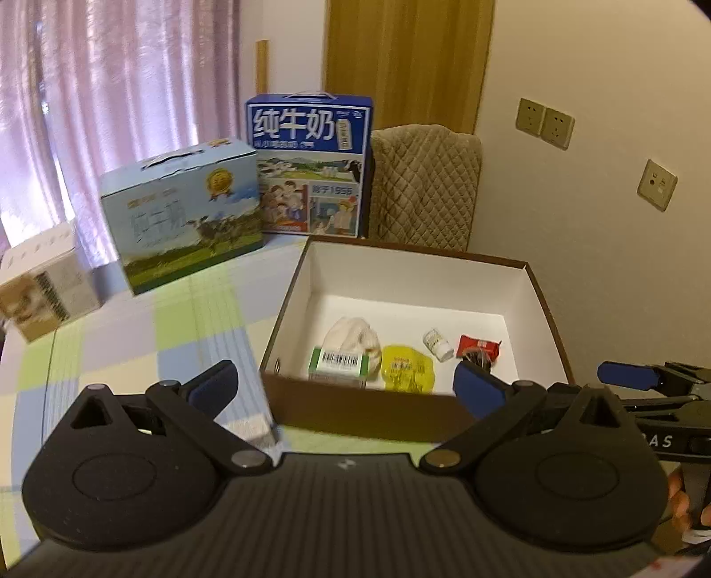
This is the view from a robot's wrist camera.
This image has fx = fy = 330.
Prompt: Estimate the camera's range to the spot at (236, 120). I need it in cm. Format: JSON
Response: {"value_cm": 123.9}

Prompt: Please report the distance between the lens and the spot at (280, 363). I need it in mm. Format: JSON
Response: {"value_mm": 372}

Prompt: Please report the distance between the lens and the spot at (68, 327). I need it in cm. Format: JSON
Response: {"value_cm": 43.4}

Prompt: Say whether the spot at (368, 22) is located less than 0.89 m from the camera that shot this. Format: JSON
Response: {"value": true}

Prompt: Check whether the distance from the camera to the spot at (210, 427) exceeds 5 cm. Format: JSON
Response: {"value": true}

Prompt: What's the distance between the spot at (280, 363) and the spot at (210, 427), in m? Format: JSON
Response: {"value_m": 0.311}

